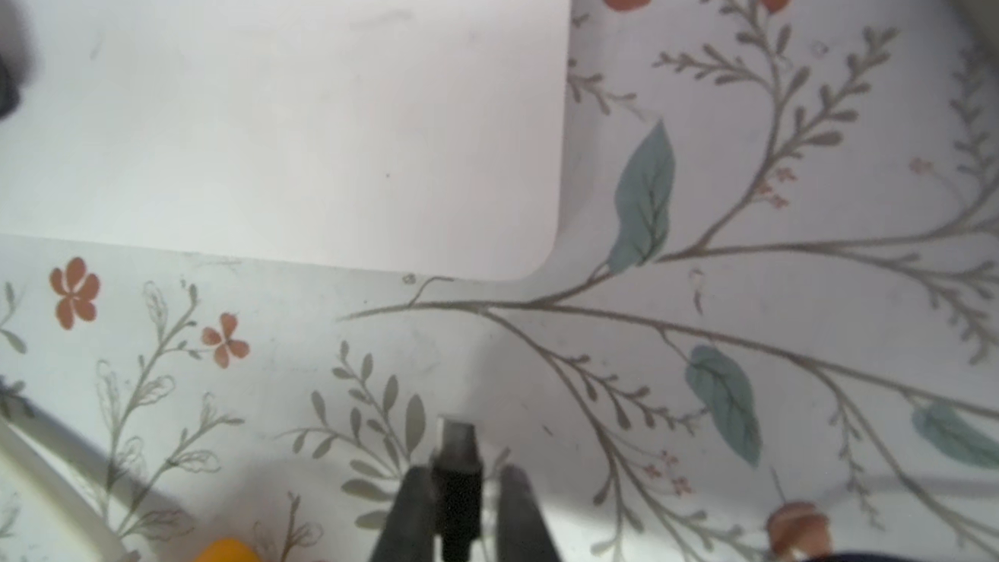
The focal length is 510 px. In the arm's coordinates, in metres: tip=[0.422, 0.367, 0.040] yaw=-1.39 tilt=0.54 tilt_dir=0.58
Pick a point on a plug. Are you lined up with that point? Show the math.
Plug: at (457, 469)
Where the gripper would land: (471, 494)
Gap right in the image ~ -0.003 m
Gap up in the image ~ 0.004 m
Image right, in the arm's axes = (cos(yaw), sin(yaw)) = (cos(-1.39), sin(-1.39)) = (0.180, -0.984)
Image up, in the arm's axes = (-sin(yaw), cos(yaw)) = (0.984, 0.180)
Move = gap right * image right + gap up * image up = -0.003 * (0.180, -0.984) + 0.004 * (0.984, 0.180) = (0.003, 0.004) m
New position = tip + move = (0.422, 0.367) + (0.003, 0.004) = (0.425, 0.371) m
Length of the move = sqrt(0.003**2 + 0.004**2) = 0.005 m
Lined up (within 0.02 m)? 0.005 < 0.02, so yes
